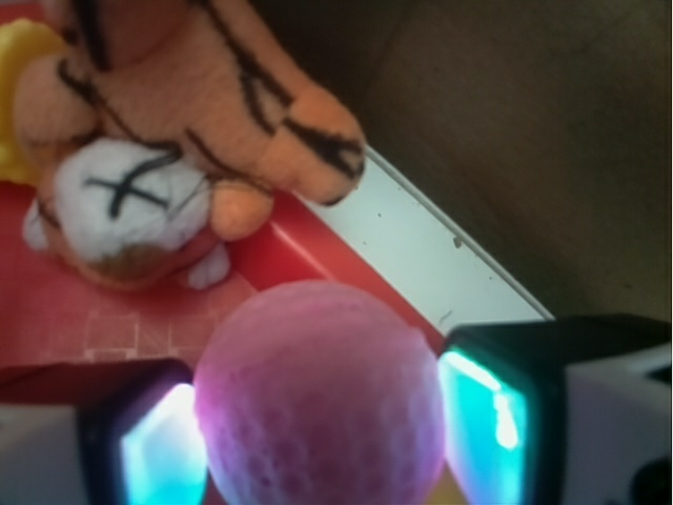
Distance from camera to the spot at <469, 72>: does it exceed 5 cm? yes
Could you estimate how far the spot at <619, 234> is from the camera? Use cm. 9.4 cm
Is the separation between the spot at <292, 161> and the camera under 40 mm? no
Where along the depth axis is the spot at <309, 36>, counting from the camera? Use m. 0.120 m
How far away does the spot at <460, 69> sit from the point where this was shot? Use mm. 97 mm
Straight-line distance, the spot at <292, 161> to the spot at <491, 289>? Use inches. 3.3 in
